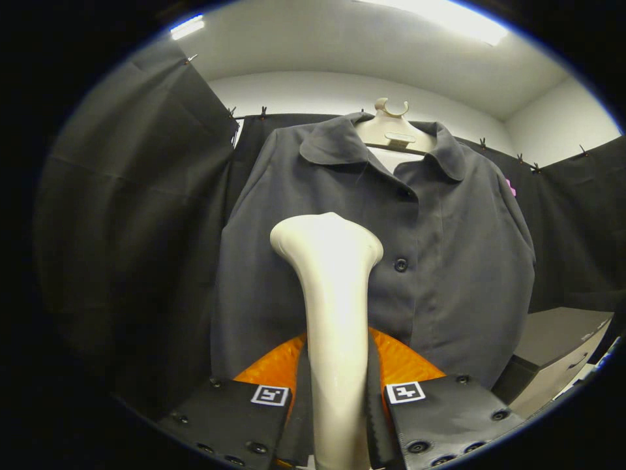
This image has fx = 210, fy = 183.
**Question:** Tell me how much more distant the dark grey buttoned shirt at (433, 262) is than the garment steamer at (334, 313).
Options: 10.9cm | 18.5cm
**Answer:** 10.9cm

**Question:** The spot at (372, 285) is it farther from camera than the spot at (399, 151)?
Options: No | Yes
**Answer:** No

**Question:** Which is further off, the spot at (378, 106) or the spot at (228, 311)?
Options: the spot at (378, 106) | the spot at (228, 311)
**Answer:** the spot at (378, 106)

